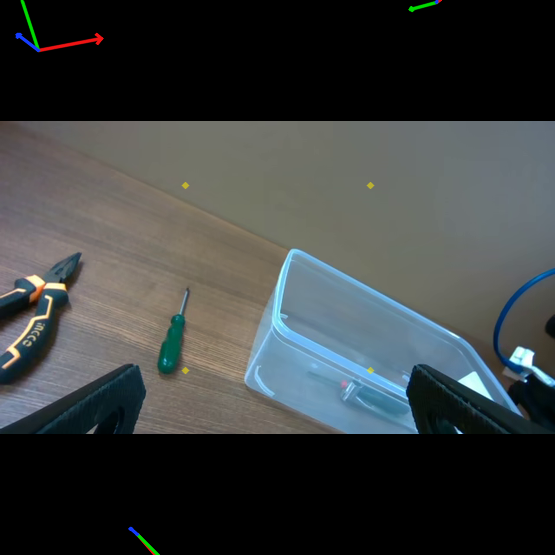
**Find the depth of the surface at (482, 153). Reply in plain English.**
0.527m, roughly.

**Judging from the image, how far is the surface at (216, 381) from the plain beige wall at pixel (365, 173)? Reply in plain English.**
0.472m

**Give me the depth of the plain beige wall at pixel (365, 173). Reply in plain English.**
0.552m or so.

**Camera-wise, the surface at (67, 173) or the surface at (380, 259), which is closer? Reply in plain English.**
The surface at (67, 173), I think.

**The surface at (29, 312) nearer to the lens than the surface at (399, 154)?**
yes

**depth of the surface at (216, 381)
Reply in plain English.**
That's 0.281m.

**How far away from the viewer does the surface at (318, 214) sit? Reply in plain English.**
It's 0.597m away.

